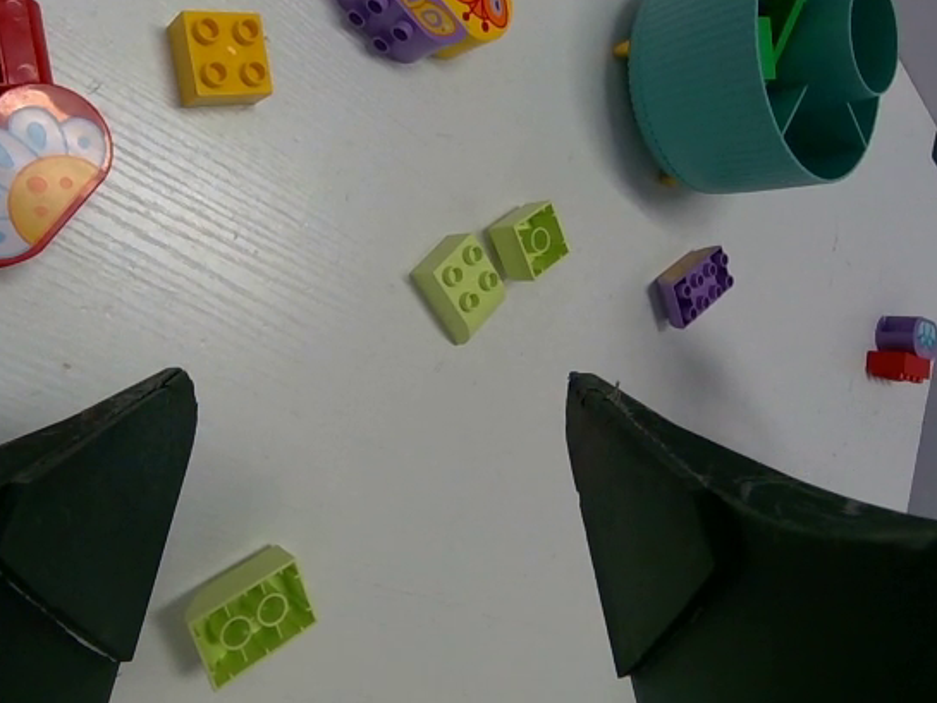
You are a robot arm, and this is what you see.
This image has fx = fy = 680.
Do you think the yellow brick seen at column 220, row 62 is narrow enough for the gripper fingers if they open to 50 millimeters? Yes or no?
Yes

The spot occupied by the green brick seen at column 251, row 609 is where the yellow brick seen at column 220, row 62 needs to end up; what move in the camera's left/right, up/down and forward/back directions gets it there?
Right 8 millimeters, then down 212 millimeters, then forward 14 millimeters

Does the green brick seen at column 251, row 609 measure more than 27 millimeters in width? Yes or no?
Yes

